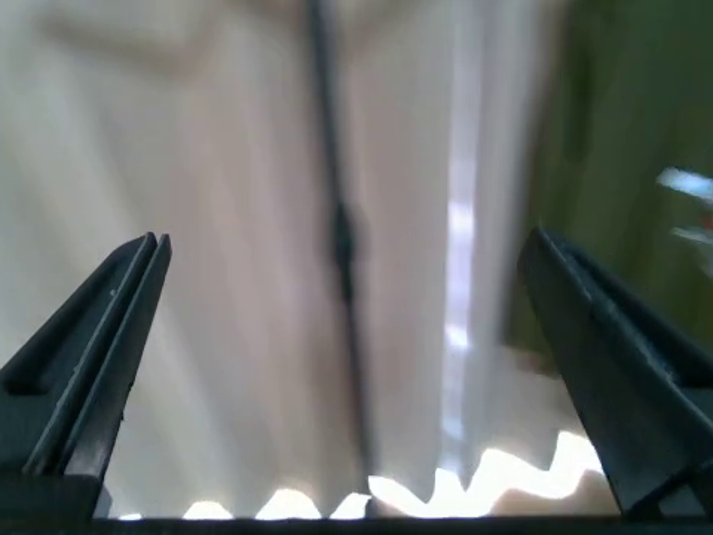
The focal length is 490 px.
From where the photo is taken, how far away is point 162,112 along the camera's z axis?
0.491 meters

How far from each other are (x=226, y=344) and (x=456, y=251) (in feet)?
1.148

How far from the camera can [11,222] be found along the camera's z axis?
0.521 metres

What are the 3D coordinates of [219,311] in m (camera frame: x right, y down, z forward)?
(-0.191, 0.060, 0.663)

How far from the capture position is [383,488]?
1.021m

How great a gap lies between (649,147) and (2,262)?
27.33 inches

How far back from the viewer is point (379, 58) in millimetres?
505

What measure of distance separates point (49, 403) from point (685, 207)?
518 millimetres

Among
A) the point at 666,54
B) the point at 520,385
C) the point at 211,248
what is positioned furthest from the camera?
the point at 520,385

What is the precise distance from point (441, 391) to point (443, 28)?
1.733 ft

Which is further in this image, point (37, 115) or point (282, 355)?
point (282, 355)

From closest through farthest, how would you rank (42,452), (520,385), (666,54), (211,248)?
(42,452), (666,54), (211,248), (520,385)

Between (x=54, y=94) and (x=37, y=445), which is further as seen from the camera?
(x=54, y=94)

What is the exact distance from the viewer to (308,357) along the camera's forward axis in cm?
72.1

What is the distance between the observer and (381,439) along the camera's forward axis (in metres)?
0.931

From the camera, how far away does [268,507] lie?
1.001 meters

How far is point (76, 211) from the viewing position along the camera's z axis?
0.527 metres

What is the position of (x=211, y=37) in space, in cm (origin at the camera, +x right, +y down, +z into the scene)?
(-14.2, -22.5, 46.5)

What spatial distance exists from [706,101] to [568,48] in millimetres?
125

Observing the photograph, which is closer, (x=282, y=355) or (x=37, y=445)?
(x=37, y=445)

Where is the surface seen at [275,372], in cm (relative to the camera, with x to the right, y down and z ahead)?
(-13.2, 16.9, 78.2)

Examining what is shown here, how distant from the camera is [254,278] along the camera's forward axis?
0.659 metres

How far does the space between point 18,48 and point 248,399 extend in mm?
584
